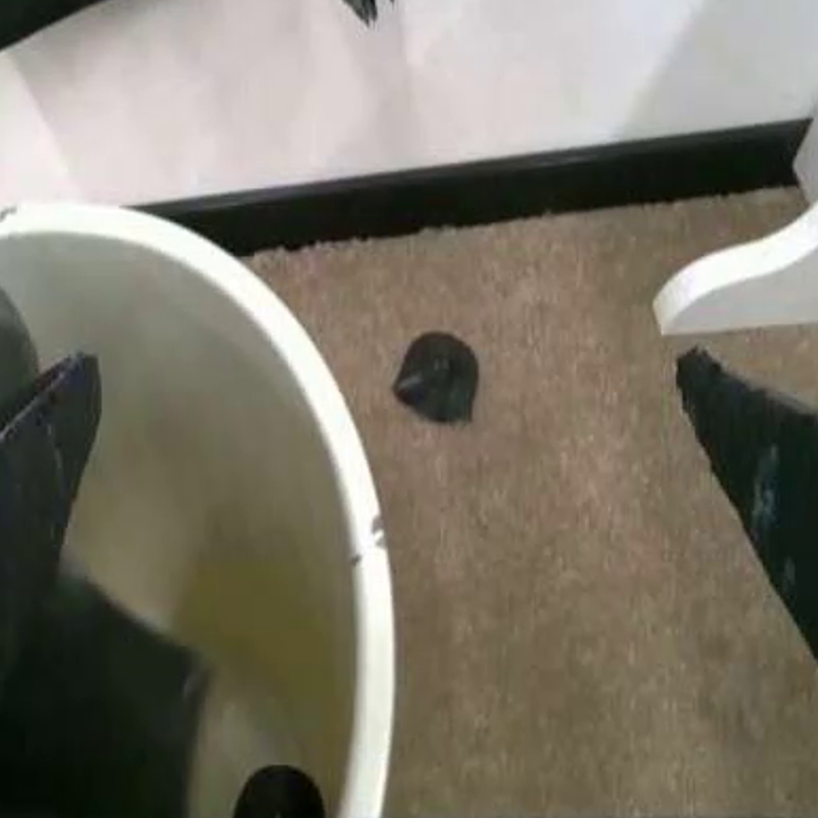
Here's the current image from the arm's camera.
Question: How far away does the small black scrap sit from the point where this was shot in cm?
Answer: 54.7 centimetres

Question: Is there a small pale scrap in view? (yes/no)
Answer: No

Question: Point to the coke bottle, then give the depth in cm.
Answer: I can't tell, because I don't see any coke bottle.

